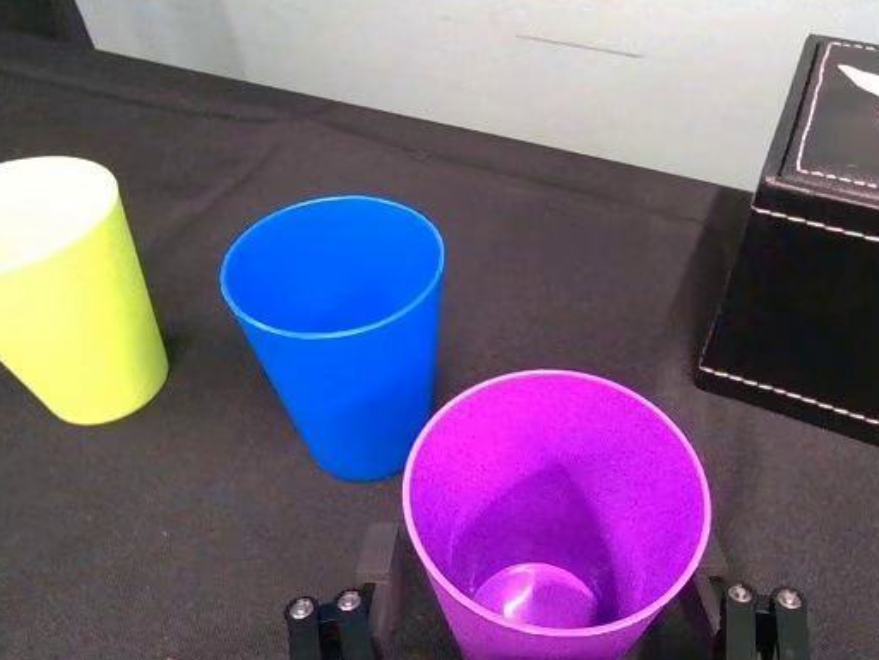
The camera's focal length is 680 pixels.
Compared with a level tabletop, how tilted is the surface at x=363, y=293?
86 deg.
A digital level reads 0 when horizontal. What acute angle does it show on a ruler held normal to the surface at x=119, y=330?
7 deg.
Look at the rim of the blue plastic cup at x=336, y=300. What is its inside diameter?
2.4 inches.
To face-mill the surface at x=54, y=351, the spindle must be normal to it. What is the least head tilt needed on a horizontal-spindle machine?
8 deg.
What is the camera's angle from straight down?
45 deg.
